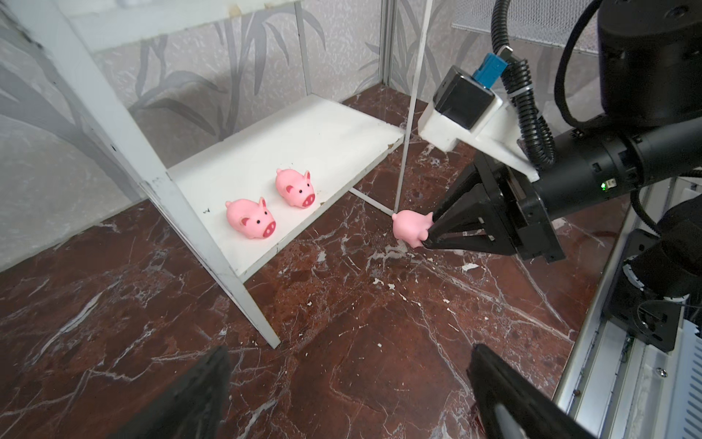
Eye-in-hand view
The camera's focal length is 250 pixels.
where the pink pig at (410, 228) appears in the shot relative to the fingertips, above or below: above
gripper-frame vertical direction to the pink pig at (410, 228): down
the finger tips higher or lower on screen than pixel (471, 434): higher
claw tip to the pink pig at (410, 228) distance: 0.176 m
